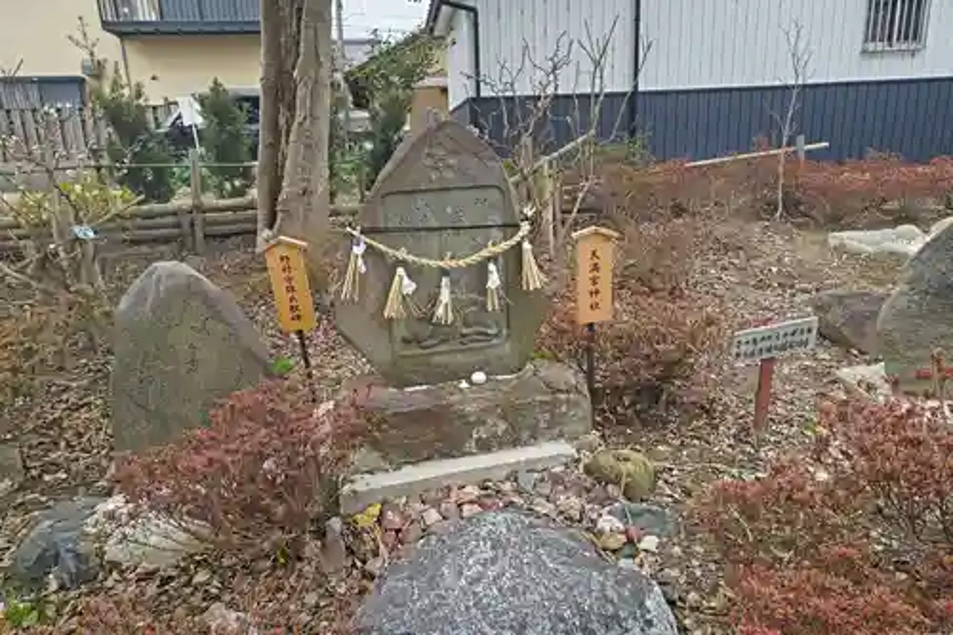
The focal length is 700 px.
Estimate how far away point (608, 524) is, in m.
2.89
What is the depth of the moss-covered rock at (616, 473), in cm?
320.5
